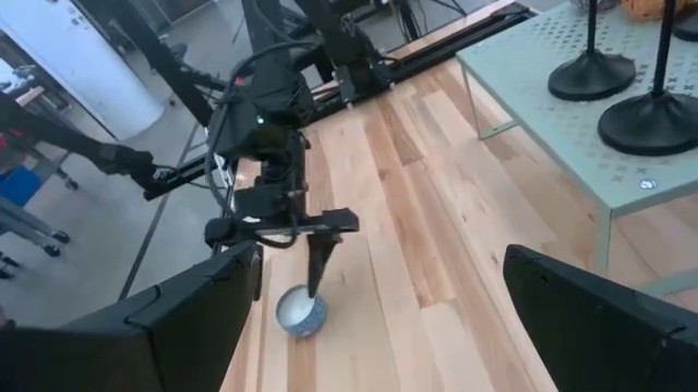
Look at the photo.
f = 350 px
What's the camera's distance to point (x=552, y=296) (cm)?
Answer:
It's roughly 8.5 cm from the lens.
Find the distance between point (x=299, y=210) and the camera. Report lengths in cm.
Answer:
About 39.9 cm.
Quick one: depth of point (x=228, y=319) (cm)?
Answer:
Around 8.6 cm.
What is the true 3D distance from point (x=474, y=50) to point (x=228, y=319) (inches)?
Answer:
Estimated: 18.7 in.
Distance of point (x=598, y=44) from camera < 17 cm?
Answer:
no
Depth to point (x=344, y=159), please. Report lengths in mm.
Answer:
683 mm from the camera.
